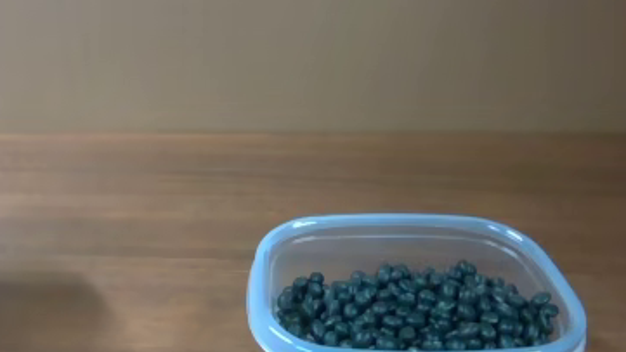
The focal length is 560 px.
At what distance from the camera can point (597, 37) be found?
60.6 cm

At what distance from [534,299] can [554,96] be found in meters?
0.393

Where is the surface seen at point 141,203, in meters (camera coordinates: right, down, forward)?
(-0.152, 0.024, 0.486)

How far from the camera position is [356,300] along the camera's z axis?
30.9 centimetres

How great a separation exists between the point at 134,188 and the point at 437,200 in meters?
0.276

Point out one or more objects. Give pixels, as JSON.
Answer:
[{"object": "clear plastic tub", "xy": [417, 333]}]

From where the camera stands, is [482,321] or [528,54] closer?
[482,321]

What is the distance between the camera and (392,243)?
345mm

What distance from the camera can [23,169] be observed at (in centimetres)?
53.7

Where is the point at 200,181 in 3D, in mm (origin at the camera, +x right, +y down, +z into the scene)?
(-107, 5, 525)

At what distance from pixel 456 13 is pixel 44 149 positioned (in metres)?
0.451

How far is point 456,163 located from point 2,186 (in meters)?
0.441

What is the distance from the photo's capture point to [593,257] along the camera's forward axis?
0.444m

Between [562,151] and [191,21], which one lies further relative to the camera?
[562,151]

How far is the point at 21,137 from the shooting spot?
23.54 inches

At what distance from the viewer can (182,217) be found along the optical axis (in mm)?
469

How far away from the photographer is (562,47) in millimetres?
609

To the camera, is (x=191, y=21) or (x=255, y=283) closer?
(x=255, y=283)
